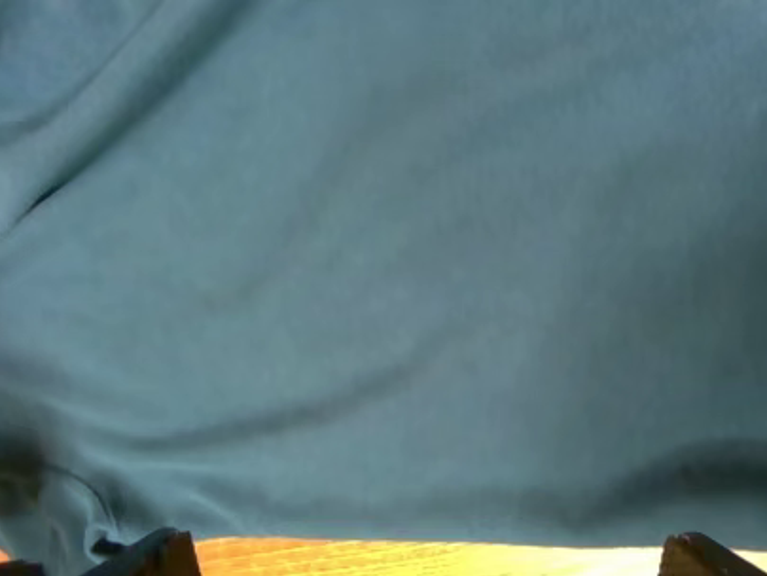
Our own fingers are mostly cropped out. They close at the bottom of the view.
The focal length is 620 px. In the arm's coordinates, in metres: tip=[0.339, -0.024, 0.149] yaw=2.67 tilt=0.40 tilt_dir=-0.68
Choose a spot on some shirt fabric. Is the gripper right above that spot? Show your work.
Shirt fabric: pixel (542, 273)
Where the gripper would land: (589, 301)
Error right in the image: about -0.018 m
Error up in the image: about 0.009 m
Image right, in the arm's axes = (cos(yaw), sin(yaw)) = (cos(2.67), sin(2.67)) = (-0.891, 0.454)
Image up, in the arm's axes = (-sin(yaw), cos(yaw)) = (-0.454, -0.891)
Move = error right * image right + error up * image up = -0.018 * (-0.891, 0.454) + 0.009 * (-0.454, -0.891) = (0.012, -0.016) m
Goal = tip + move = (0.339, -0.024) + (0.012, -0.016) = (0.351, -0.040) m
Distance to move = sqrt(0.012^2 + (-0.016)^2) = 0.02000 m
Lined up (within 0.02 m)? 0.02000 >= 0.02, so no
